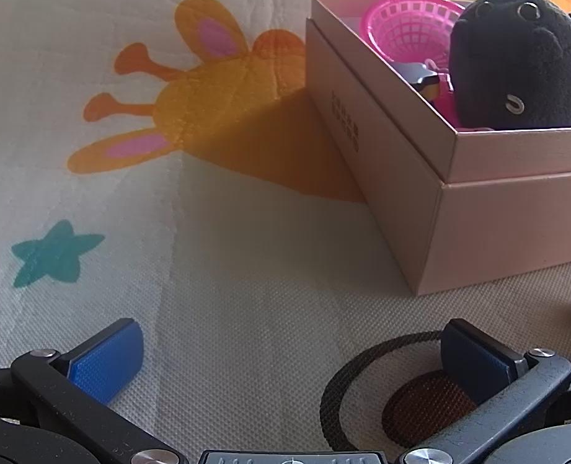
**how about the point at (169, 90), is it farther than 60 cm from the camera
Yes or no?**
no

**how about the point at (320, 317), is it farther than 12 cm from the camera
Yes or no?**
yes

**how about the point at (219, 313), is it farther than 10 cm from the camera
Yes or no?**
yes

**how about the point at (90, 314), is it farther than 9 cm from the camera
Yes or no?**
yes

